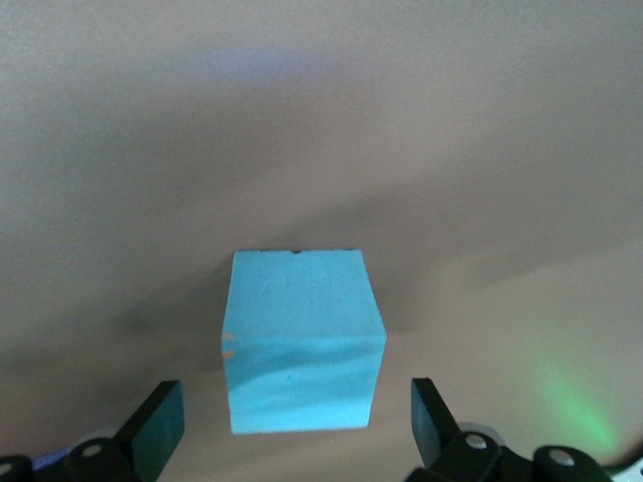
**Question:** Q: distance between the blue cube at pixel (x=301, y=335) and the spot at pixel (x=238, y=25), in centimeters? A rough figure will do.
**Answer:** 11 cm

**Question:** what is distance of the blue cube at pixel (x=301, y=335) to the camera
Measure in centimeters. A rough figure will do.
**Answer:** 14 cm

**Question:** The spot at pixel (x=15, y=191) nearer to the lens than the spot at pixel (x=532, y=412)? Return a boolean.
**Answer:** true

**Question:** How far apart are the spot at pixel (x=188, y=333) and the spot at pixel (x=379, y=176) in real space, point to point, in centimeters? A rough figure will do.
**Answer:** 13 cm

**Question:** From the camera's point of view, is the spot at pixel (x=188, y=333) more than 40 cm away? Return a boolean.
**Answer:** false

